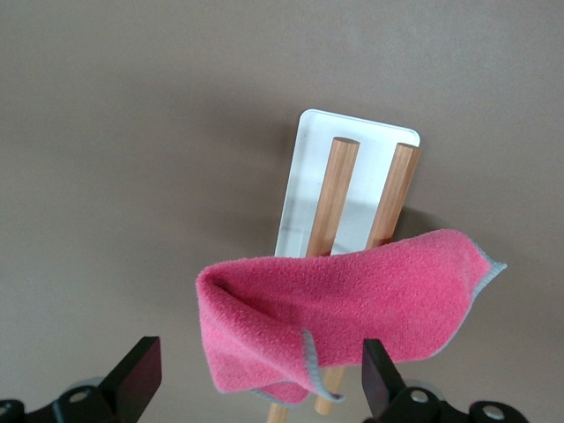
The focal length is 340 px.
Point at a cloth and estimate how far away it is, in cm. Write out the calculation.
Position in the image: (352, 304)
Edge pixels: (203, 343), (472, 303)
Size in the image = sqrt((472 - 203)^2 + (343 - 303)^2) = 272 px
Real size ≈ 18.0 cm
Distance from the camera = focal length * real size / size in the image = 340 * 18.0 / 272 = 22.5 cm
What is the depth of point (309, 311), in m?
0.20
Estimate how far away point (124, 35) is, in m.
0.29
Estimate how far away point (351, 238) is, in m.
0.34
